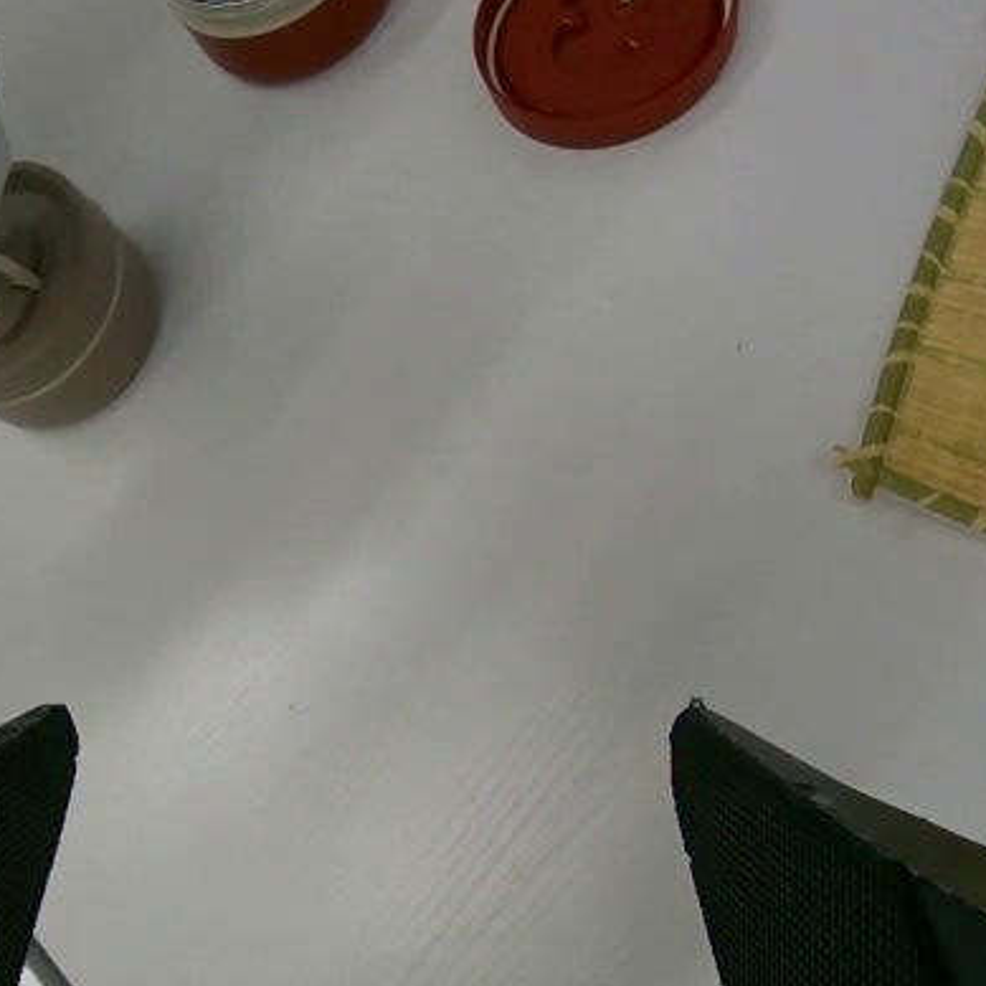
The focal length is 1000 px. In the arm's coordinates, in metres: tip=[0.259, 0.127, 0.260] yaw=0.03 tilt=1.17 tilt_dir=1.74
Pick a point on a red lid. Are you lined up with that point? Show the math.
Red lid: pixel (596, 59)
Where the gripper would land if lowered vertically: (575, 811)
Error right in the picture ~ 0.029 m
Error up in the picture ~ 0.330 m
Picture right, in the arm's axes = (cos(yaw), sin(yaw)) = (cos(0.03), sin(0.03)) = (1.000, 0.030)
Picture up, in the arm's axes = (-sin(yaw), cos(yaw)) = (-0.030, 1.000)
Move = error right * picture right + error up * picture up = 0.029 * (1.000, 0.030) + 0.330 * (-0.030, 1.000) = (0.019, 0.331) m
Goal = tip + move = (0.259, 0.127) + (0.019, 0.331) = (0.278, 0.458) m
Distance to move = sqrt(0.019**2 + 0.331**2) = 0.332 m
Lined up (within 0.02 m)? 0.332 >= 0.02, so no
